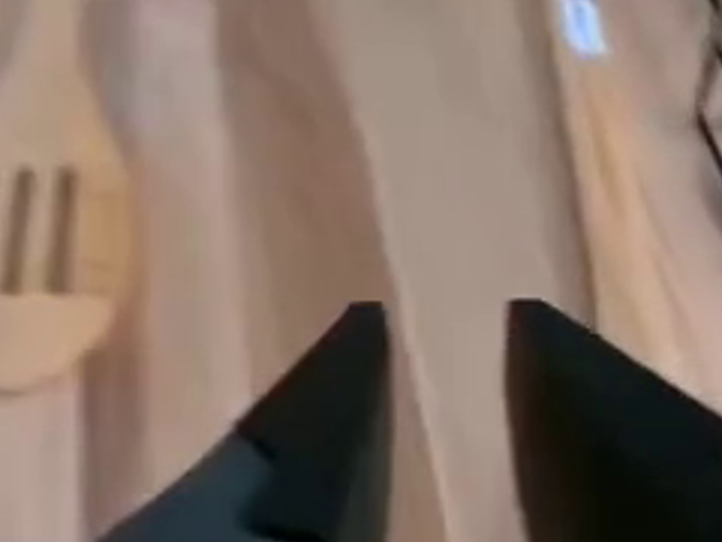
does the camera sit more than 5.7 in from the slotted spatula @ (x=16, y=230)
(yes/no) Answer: yes
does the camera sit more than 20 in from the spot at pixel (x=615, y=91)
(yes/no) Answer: no
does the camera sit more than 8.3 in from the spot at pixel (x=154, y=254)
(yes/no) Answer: yes
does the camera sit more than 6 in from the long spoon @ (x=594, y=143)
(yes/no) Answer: yes
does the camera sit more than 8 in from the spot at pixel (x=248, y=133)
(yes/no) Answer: yes
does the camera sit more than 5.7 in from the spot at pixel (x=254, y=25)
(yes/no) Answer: yes
